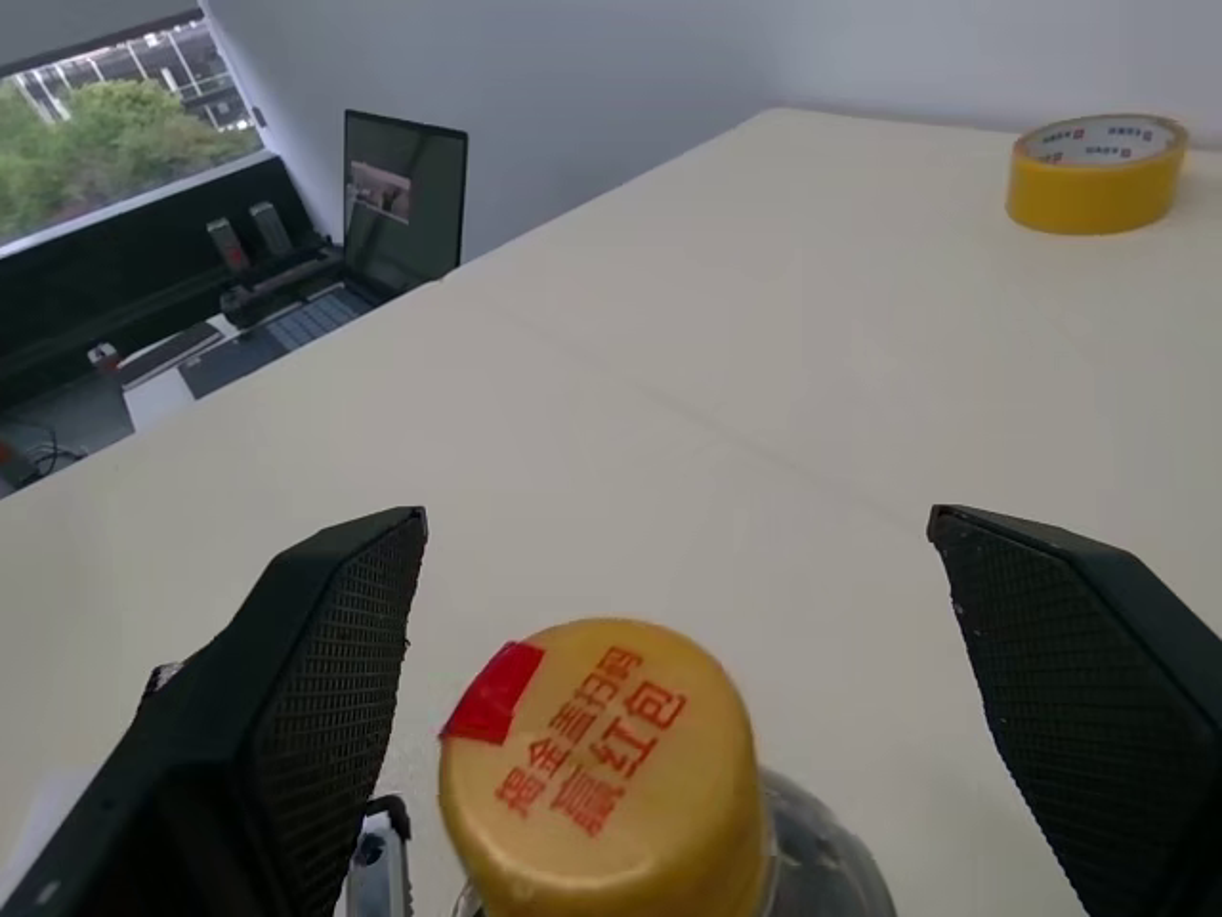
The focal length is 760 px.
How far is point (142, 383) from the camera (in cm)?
90.3
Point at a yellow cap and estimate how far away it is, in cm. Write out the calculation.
Location: (604, 772)
Opposite edges: (440, 767), (755, 767)
Apparent size = 755 − 440 = 315 px
Physical size ≈ 3.3 cm
Depth = focal length × physical size / apparent size = 760 × 3.3 / 315 = 8.0 cm
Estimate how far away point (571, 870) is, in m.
0.068
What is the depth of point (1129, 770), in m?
0.066
